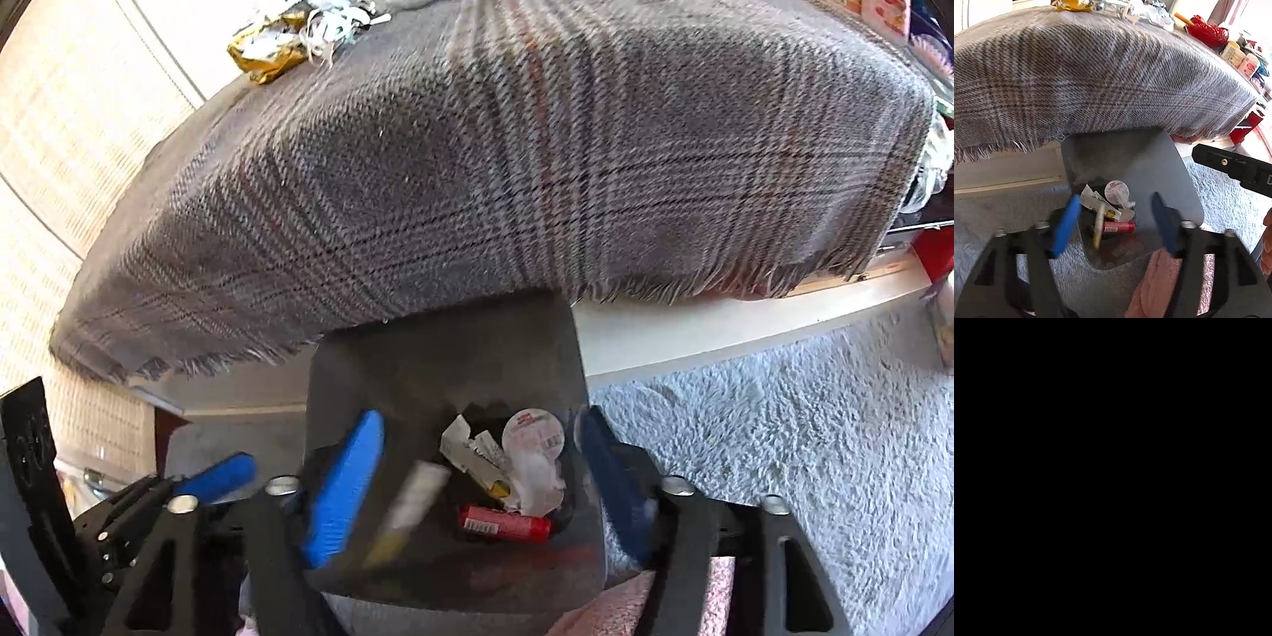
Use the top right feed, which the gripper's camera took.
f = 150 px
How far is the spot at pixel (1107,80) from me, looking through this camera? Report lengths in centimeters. 13.3 cm
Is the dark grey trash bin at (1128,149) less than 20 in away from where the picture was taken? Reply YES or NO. YES
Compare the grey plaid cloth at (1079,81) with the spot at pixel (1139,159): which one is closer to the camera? the grey plaid cloth at (1079,81)
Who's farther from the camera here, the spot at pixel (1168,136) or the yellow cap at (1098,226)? the spot at pixel (1168,136)
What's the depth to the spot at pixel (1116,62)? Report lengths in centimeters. 11.7 cm
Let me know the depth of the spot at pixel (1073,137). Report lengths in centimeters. 21.3 cm
